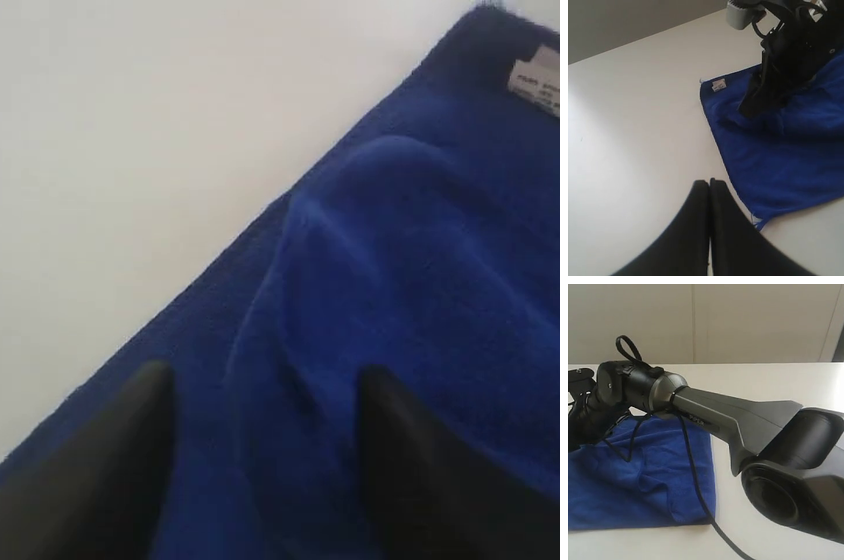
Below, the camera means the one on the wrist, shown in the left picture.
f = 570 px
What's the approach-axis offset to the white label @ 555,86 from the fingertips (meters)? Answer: Along the tool axis, the white label @ 555,86 sits beyond the tool tip by 0.093m.
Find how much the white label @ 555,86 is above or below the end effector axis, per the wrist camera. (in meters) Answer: The gripper's vertical error to the white label @ 555,86, expressed in its own frame, is 0.058m up.
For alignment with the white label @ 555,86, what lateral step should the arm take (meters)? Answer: The sideways correction needed to align the end effector with the white label @ 555,86 is 0.097m to the right.
